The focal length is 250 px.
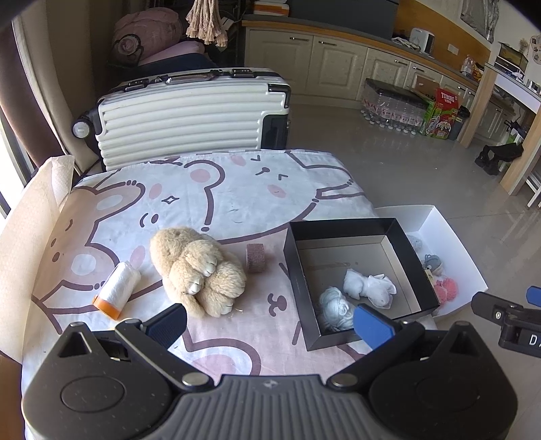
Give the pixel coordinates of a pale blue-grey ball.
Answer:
[334, 309]

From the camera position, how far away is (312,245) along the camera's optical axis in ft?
1.364

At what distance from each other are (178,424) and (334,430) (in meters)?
0.035

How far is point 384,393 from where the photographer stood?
0.047m

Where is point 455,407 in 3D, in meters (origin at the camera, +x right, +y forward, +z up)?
(0.043, 0.036, -0.041)

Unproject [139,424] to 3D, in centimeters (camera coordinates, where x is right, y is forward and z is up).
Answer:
(-3.2, 3.9, -4.4)

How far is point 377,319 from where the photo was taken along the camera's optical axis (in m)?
0.103

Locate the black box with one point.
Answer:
(297, 270)

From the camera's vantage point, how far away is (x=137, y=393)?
49mm

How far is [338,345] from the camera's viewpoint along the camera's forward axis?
1.033 ft

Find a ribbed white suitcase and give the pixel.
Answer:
[189,115]

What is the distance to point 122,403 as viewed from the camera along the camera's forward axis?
0.044m

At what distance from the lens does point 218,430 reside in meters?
0.041

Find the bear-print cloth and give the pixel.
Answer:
[216, 189]

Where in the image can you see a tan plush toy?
[197,270]

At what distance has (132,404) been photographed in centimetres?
4.4

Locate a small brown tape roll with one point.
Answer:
(255, 258)
